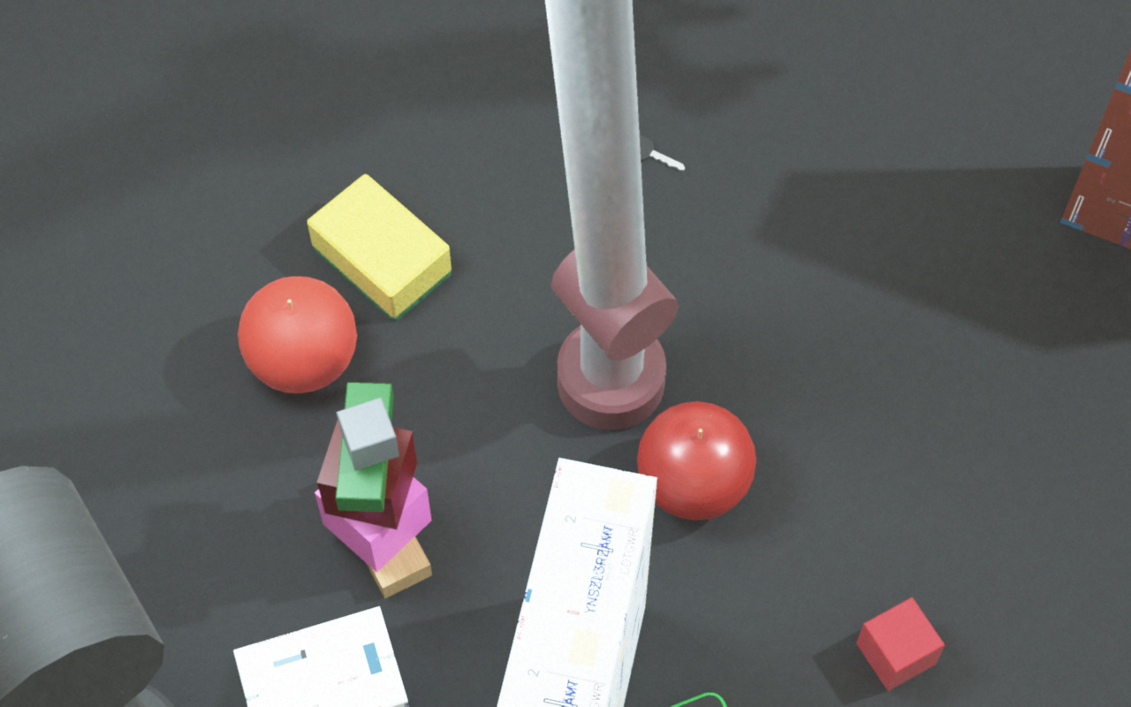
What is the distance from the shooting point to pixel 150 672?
109.0 centimetres

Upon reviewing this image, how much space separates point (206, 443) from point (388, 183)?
0.824ft

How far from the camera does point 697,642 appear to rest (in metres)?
1.38

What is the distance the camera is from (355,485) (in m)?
1.28

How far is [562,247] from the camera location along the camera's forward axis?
4.999ft

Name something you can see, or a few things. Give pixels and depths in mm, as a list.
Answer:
- block (368, 434): 1260 mm
- sponge (380, 247): 1477 mm

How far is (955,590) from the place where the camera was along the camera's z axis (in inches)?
54.87

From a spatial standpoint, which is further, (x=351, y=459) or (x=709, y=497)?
(x=709, y=497)

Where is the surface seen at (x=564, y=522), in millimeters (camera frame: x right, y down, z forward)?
(-1, 99, 1185)

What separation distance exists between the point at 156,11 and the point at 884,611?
749 mm

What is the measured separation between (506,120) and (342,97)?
131 mm

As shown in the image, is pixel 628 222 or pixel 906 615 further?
pixel 906 615

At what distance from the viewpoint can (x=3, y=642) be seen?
1.02 m

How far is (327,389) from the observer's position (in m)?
1.47

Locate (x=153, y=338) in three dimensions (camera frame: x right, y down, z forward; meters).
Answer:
(-0.303, -0.011, 1.487)

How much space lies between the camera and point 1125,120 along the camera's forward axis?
1403 mm

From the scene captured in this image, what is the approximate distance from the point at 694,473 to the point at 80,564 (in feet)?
1.50

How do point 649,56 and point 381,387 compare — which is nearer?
point 381,387
